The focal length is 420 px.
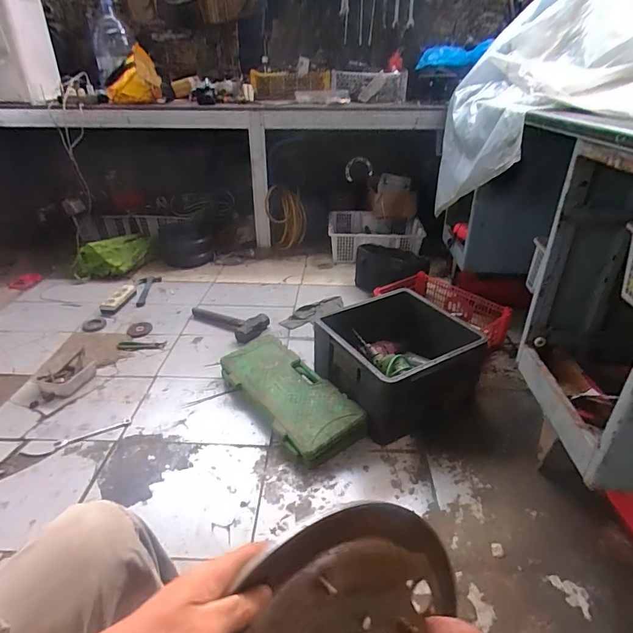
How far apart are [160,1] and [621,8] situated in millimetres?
1589

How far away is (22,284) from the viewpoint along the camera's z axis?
6.076 ft

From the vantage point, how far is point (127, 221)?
7.336 ft

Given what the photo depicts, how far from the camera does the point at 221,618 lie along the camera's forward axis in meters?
0.269

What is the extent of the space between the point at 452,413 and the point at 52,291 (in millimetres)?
1695

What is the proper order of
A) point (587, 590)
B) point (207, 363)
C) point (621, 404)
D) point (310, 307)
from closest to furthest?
1. point (621, 404)
2. point (587, 590)
3. point (207, 363)
4. point (310, 307)

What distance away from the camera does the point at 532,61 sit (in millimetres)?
1256

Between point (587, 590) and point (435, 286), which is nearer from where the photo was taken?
point (587, 590)

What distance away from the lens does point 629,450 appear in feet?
2.368

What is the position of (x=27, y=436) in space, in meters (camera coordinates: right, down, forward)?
(-0.773, 0.321, 1.127)

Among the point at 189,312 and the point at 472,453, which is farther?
the point at 189,312

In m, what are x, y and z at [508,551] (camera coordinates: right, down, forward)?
(0.392, 0.481, 0.860)

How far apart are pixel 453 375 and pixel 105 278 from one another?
5.468ft

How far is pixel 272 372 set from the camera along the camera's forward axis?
1.260 m

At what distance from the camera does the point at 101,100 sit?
1.765m

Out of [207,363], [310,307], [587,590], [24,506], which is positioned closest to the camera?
[587,590]

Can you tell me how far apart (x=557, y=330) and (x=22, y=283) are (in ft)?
6.785

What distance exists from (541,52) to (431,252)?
0.947 meters

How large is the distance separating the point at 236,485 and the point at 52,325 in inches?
42.52

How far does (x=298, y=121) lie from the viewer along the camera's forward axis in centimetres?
193.1

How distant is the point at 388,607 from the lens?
373 mm

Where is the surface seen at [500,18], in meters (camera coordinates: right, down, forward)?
(0.984, -1.594, 2.252)

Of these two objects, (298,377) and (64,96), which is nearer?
(298,377)
